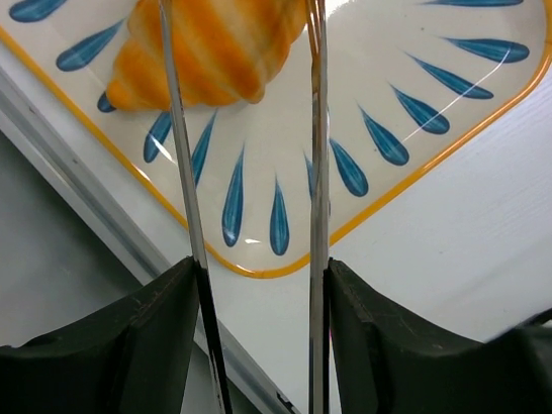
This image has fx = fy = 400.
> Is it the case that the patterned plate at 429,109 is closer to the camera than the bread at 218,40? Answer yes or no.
No.
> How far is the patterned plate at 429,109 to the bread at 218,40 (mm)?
156 mm.
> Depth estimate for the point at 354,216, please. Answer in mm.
280 mm.
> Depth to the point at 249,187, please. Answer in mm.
265 mm.
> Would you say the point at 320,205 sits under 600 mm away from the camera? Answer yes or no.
Yes.
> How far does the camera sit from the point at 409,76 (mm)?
256 mm.
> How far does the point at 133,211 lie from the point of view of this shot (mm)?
264 mm.
